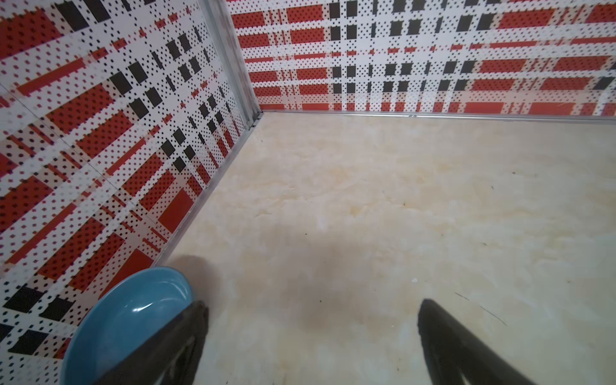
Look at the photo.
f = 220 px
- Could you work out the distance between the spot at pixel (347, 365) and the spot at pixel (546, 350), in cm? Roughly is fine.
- 18 centimetres
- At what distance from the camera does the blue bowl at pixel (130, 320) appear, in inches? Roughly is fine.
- 9 inches
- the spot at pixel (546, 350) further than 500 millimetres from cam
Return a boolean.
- False
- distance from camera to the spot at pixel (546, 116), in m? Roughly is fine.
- 0.42 metres
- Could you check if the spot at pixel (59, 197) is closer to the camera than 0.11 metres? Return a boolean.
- False
